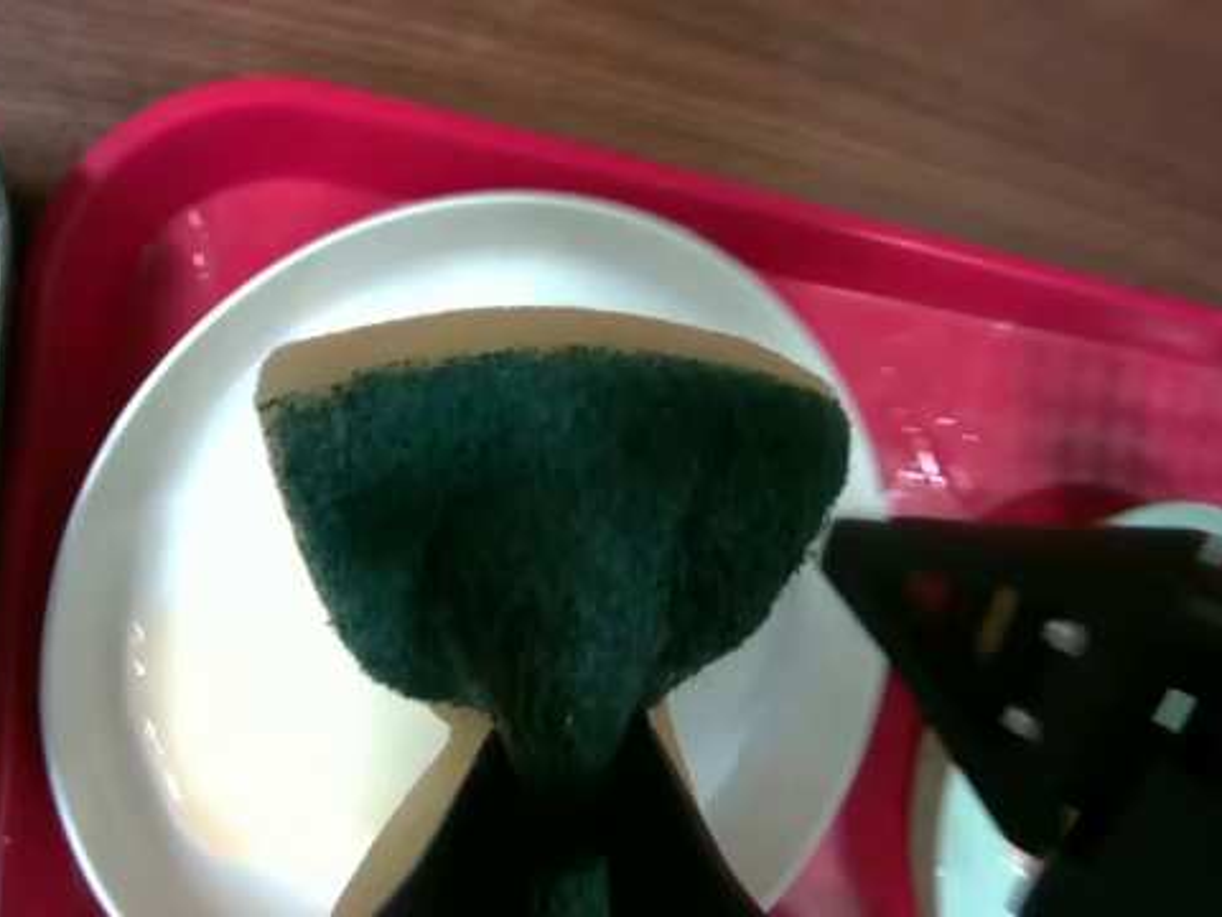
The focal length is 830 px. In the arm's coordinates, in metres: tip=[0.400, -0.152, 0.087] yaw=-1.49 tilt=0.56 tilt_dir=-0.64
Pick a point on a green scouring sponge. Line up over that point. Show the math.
Green scouring sponge: pixel (561, 469)
Going straight down, the gripper lands at: (568, 753)
Error right in the image: about -0.008 m
Error up in the image: about 0.034 m
Image right, in the arm's axes = (cos(yaw), sin(yaw)) = (cos(-1.49), sin(-1.49)) = (0.081, -0.997)
Image up, in the arm's axes = (-sin(yaw), cos(yaw)) = (0.997, 0.081)
Move = error right * image right + error up * image up = -0.008 * (0.081, -0.997) + 0.034 * (0.997, 0.081) = (0.033, 0.011) m
New position = tip + move = (0.400, -0.152) + (0.033, 0.011) = (0.433, -0.141) m
Length of the move = sqrt(0.033^2 + 0.011^2) = 0.035 m
Lined up to begin with (within 0.02 m)? 0.035 >= 0.02, so no
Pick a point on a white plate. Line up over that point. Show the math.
White plate: pixel (238, 760)
Going straight down, the gripper lands at: (568, 753)
Error right in the image: about -0.036 m
Error up in the image: about -0.035 m
Image right, in the arm's axes = (cos(yaw), sin(yaw)) = (cos(-1.49), sin(-1.49)) = (0.081, -0.997)
Image up, in the arm's axes = (-sin(yaw), cos(yaw)) = (0.997, 0.081)
Move = error right * image right + error up * image up = -0.036 * (0.081, -0.997) + (-0.035) * (0.997, 0.081) = (-0.038, 0.033) m
New position = tip + move = (0.400, -0.152) + (-0.038, 0.033) = (0.362, -0.119) m
Length of the move = sqrt((-0.038)^2 + 0.033^2) = 0.050 m
Lined up to begin with (within 0.02 m)? 0.050 >= 0.02, so no
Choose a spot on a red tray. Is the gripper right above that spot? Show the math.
Red tray: pixel (1065, 396)
Going straight down, the gripper lands at: (568, 753)
Error right in the image: about 0.208 m
Error up in the image: about 0.047 m
Image right, in the arm's axes = (cos(yaw), sin(yaw)) = (cos(-1.49), sin(-1.49)) = (0.081, -0.997)
Image up, in the arm's axes = (-sin(yaw), cos(yaw)) = (0.997, 0.081)
Move = error right * image right + error up * image up = 0.208 * (0.081, -0.997) + 0.047 * (0.997, 0.081) = (0.064, -0.204) m
New position = tip + move = (0.400, -0.152) + (0.064, -0.204) = (0.464, -0.356) m
Length of the move = sqrt(0.064^2 + (-0.204)^2) = 0.214 m
Lined up (within 0.02 m)? 0.214 >= 0.02, so no
